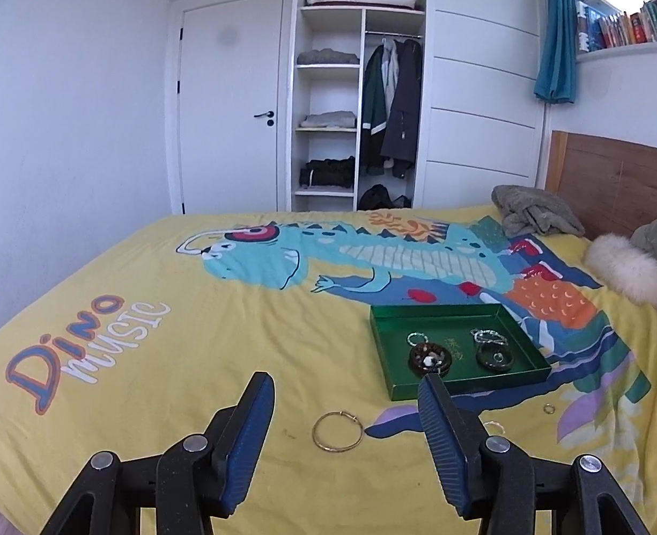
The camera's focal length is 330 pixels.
Find how much deeper the surface at (393,231) is than the surface at (538,366) in this image. Reply in plain English.
The surface at (393,231) is 0.685 metres farther back.
If I'm looking through this camera, how far away is the surface at (241,79)? Reply in plain English.
About 2.107 metres from the camera.
need distance the surface at (384,49) to the surface at (538,366)
Reply in plain English.
Best guess: 1.836 metres.
Which of these is closer to the viewer: the surface at (569,442) or the surface at (384,49)? Reply in plain English.
The surface at (569,442) is nearer the lens.
What's the range from the camera to the surface at (124,219)? Reply in plain English.
Close to 1.972 metres.
please estimate depth for the surface at (437,323)
Reply in plain English.
That's 0.644 metres.
Tell me how far it is between the surface at (241,79) and the surface at (437,323). Reply in plain English.
Somewhere around 2.276 metres.
